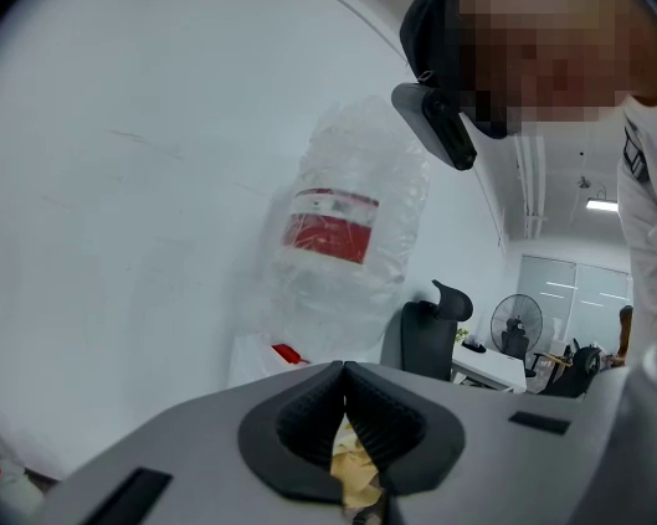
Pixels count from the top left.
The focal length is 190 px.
Prompt: Given the surface at (277,138) and the surface at (183,256), return the one farther from the camera. Tell me briefly.
Response: It would be the surface at (277,138).

Prompt: Given the surface at (467,243) and the surface at (282,292), return the one farther from the camera. Tell me briefly.
Response: It would be the surface at (467,243).

Prompt: Given the surface at (461,273) and the surface at (434,333), return the one farther from the camera. Tell me briefly.
Response: It would be the surface at (461,273).

Prompt: Along the viewing direction, how far away is the surface at (206,215)? Tell me briefly.
Response: 338 mm, roughly.

Prompt: Give me the direct distance from the surface at (282,292) to the surface at (461,273). Tell me briefly.
Response: My estimate is 1291 mm.

